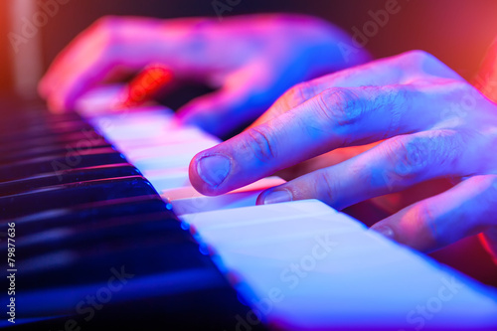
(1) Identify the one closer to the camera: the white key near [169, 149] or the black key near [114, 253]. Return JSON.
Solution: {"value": "black key"}
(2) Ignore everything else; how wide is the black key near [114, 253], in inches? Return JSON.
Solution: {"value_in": 0.5}
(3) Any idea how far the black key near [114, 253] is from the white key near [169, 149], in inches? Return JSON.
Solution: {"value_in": 5.3}
